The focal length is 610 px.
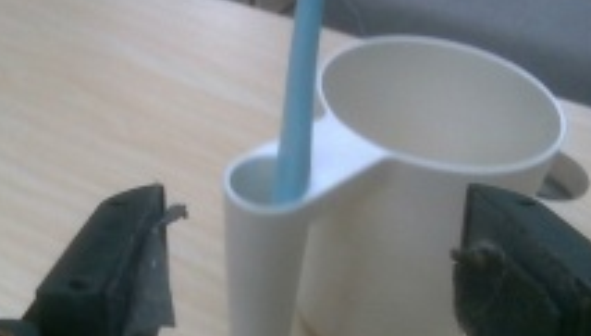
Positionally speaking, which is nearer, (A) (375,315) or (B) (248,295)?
(B) (248,295)

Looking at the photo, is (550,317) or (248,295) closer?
(550,317)

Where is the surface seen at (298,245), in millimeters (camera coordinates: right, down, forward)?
(1, 20, 156)

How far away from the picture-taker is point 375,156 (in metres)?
0.158

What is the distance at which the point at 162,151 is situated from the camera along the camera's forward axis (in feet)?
1.006

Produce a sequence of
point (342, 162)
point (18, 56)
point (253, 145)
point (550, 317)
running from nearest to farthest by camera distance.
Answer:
point (550, 317) < point (342, 162) < point (253, 145) < point (18, 56)

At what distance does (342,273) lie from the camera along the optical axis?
0.194 m

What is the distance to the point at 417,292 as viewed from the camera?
0.624ft

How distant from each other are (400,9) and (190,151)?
164.9 centimetres

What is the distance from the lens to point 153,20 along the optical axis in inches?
16.48

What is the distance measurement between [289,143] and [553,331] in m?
0.081

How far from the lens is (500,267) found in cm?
8.8

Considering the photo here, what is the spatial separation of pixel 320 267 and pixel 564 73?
63.87 inches

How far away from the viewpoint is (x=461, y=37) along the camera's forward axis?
1.745m

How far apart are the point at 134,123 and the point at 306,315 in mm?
157

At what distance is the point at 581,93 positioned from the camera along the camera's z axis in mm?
1572

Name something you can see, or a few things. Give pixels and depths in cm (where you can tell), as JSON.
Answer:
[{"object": "blue toothbrush", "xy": [303, 65]}, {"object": "white cup", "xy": [414, 201], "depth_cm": 16.5}]

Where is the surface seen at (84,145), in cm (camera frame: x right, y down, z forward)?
(-10.9, -1.1, 30.6)
